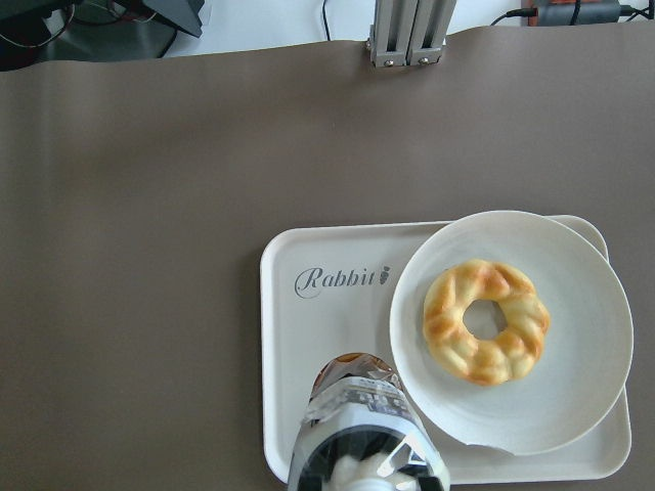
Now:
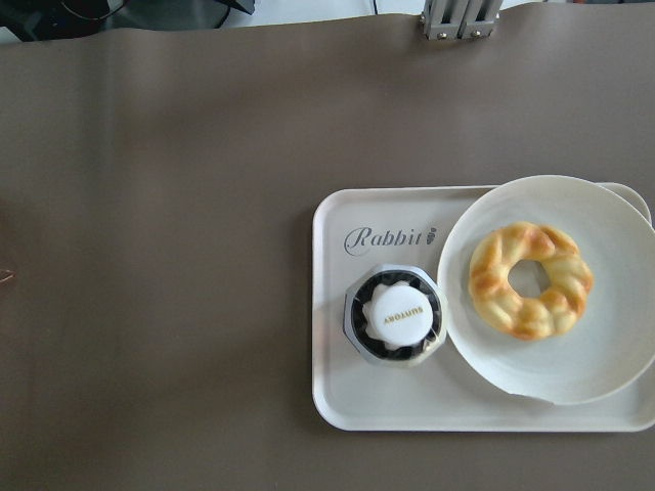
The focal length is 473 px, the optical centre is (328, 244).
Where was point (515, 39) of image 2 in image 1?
[466, 65]
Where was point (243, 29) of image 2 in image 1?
[183, 59]
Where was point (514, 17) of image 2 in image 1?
[463, 42]
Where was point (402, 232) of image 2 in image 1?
[355, 272]
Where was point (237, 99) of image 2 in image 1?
[178, 135]
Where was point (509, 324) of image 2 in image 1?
[465, 370]
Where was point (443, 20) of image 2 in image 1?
[388, 48]
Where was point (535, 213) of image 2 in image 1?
[490, 249]
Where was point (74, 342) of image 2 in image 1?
[8, 401]
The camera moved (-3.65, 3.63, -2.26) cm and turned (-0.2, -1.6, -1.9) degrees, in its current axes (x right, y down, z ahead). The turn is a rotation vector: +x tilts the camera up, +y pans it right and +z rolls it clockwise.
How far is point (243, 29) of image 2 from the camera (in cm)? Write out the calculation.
Match in image 1: (183, 59)
Lens distortion: small
Corrected for the turn = (183, 59) rotated by (0.2, 1.6, 1.9) degrees = (203, 54)
Shift in x = 203 - 243 = -40 px
Pixels from centre = 203 - 328 = -125 px
Depth = (focal length * move right - pixels from centre * move ahead) / shift = (473 * (-3.65) - (-125) * (-2.26)) / (-40) = (-1726.45 - 282.5) / (-40) = -2008.95 / (-40) = 50.2 cm
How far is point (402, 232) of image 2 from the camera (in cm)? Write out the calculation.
Match in image 1: (355, 272)
Lens distortion: small
Corrected for the turn = (355, 272) rotated by (0.2, 1.6, 1.9) degrees = (367, 271)
Shift in y = 271 - 232 = 39 px
Pixels from centre = 271 - 244 = 27 px
Depth = (focal length * move down - pixels from centre * move ahead) / shift = (473 * 3.63 - 27 * (-2.26)) / 39 = (1716.99 - (-61.02)) / 39 = 1778.01 / 39 = 45.6 cm
